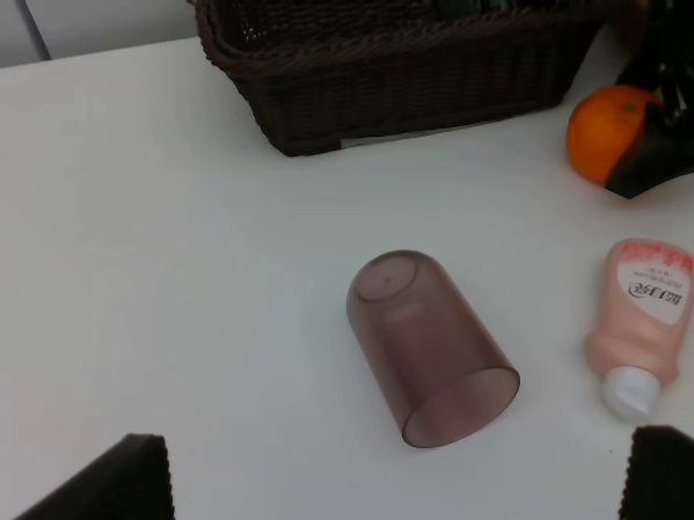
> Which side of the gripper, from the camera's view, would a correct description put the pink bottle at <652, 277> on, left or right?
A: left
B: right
B
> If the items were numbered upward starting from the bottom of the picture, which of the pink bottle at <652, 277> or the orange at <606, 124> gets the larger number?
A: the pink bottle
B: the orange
B
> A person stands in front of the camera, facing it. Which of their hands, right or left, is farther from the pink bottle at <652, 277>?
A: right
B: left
A
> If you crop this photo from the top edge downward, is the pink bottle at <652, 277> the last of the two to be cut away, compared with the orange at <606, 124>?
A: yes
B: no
A
